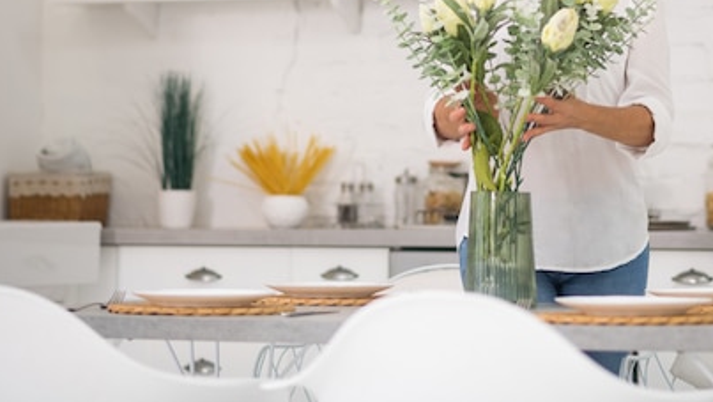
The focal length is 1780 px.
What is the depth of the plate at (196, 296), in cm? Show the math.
Edge pixels: (134, 295), (275, 295)
True size ~ 19.8 cm
Apparent size = 275 - 134 = 141 px
Depth = focal length * true size / apparent size = 1780 * 19.8 / 141 = 250.0 cm
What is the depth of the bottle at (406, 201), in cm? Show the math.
Edge pixels: (406, 168), (406, 226)
True size ~ 16.4 cm
Apparent size = 226 - 168 = 58 px
Depth = focal length * true size / apparent size = 1780 * 16.4 / 58 = 503.3 cm
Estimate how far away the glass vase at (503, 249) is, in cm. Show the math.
Edge pixels: (510, 191), (509, 302)
True size ~ 15.3 cm
Apparent size = sqrt((510 - 509)**2 + (302 - 191)**2) = 111 px
Depth = focal length * true size / apparent size = 1780 * 15.3 / 111 = 245.4 cm
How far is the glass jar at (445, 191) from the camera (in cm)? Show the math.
Edge pixels: (448, 161), (444, 223)
True size ~ 17.3 cm
Apparent size = sqrt((448 - 444)**2 + (223 - 161)**2) = 62 px
Depth = focal length * true size / apparent size = 1780 * 17.3 / 62 = 496.7 cm
